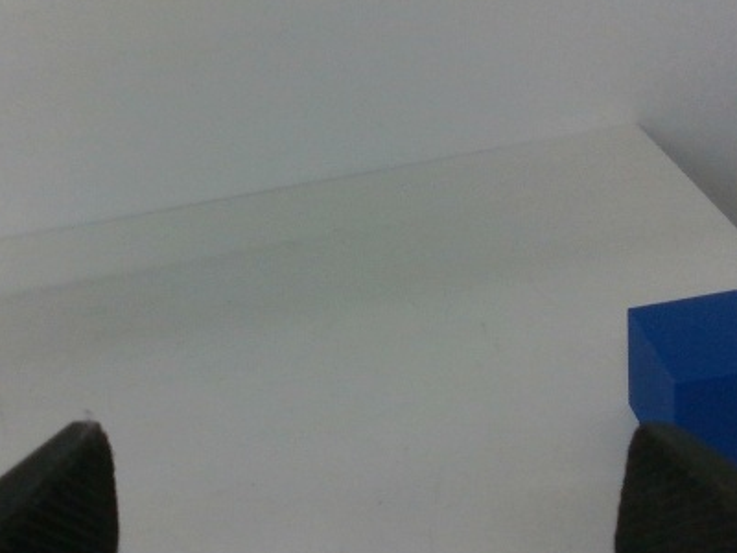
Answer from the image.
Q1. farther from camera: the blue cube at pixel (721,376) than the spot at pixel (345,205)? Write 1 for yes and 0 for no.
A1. 0

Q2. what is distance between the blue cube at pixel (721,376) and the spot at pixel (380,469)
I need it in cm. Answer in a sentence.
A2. The distance separating the blue cube at pixel (721,376) and the spot at pixel (380,469) is roughly 14.4 centimetres.

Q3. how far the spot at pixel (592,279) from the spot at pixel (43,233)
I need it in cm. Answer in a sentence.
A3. Going straight from the spot at pixel (592,279) to the spot at pixel (43,233) covers 40.7 centimetres.

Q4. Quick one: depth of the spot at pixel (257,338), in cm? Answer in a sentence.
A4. The depth of the spot at pixel (257,338) is 46.8 centimetres.

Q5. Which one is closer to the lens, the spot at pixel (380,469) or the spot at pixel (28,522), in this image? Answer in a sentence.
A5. In this photo, of the spot at pixel (380,469) and the spot at pixel (28,522), the one closer to the camera is the spot at pixel (28,522).

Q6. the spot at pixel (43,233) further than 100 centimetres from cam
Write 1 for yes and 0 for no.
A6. 0

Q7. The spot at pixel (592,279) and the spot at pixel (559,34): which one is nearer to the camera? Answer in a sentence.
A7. Between the spot at pixel (592,279) and the spot at pixel (559,34), the one closer to the camera is the spot at pixel (592,279).

